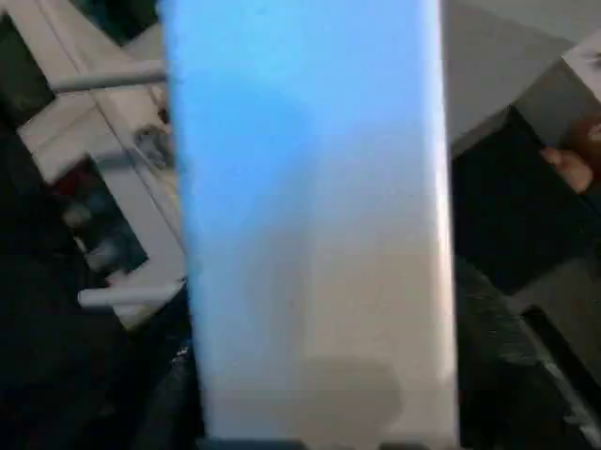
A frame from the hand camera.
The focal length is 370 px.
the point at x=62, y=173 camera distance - 70.3 centimeters
